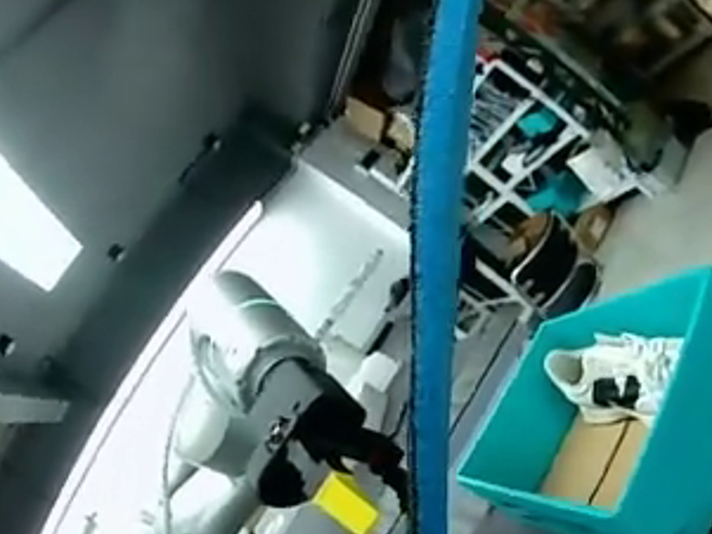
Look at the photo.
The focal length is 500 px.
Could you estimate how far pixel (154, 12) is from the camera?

2896mm

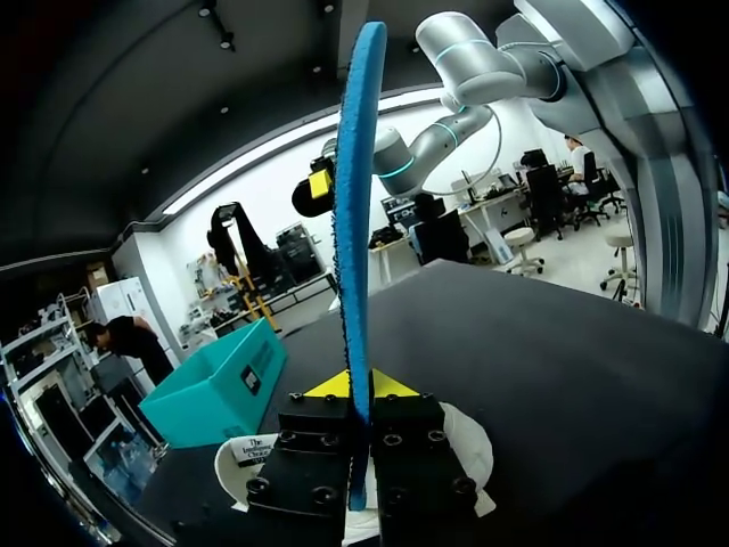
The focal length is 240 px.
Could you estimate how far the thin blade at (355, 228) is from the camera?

65mm

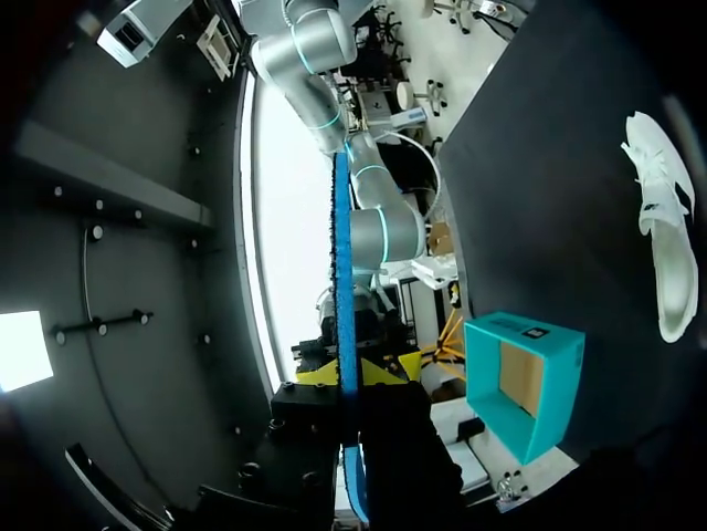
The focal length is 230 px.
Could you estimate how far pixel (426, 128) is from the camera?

2426mm

